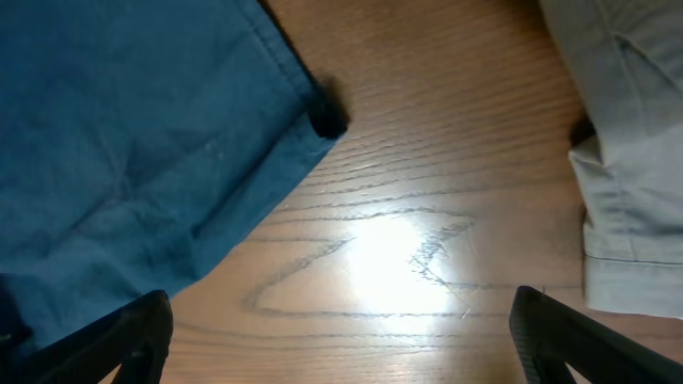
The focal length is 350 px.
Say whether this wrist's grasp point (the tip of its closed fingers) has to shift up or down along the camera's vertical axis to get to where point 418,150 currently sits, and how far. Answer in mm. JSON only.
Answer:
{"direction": "up", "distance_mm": 58}

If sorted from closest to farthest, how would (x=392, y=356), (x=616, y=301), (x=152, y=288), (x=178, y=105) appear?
(x=616, y=301) → (x=178, y=105) → (x=392, y=356) → (x=152, y=288)

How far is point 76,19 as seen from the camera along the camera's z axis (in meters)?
0.231

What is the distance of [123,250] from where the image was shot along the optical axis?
293 millimetres

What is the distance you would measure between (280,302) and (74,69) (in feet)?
0.743

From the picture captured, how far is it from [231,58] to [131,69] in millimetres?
77

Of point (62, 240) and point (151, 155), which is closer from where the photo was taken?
point (151, 155)

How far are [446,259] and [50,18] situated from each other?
0.313 metres

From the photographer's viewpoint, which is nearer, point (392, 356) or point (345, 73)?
point (345, 73)

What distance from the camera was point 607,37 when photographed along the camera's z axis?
12.6 centimetres

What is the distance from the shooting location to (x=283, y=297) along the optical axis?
26.7cm

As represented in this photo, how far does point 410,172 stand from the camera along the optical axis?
0.209 metres

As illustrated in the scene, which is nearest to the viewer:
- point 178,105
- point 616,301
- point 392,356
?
point 616,301

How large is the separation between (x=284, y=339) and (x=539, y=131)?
236 mm

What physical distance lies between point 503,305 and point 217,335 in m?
0.231

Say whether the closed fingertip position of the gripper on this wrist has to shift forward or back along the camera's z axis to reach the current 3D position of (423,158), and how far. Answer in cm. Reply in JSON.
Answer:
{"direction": "forward", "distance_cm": 11.0}

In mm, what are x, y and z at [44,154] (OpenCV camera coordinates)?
(-240, -30, 279)

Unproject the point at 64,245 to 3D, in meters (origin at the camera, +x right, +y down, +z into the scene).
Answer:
(-0.248, 0.050, 0.310)

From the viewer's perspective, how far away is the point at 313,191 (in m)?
0.230

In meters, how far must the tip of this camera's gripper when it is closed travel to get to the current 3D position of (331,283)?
0.159

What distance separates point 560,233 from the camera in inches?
7.83

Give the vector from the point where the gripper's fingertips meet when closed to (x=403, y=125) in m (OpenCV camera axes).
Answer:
(0.038, -0.073, 0.106)

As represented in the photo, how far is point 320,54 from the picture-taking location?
0.654ft

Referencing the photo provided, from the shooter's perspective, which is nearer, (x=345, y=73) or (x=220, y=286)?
(x=345, y=73)

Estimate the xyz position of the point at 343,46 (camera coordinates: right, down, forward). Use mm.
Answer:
(3, -81, 195)

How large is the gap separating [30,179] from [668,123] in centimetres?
42.0

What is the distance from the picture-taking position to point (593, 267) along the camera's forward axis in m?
0.190
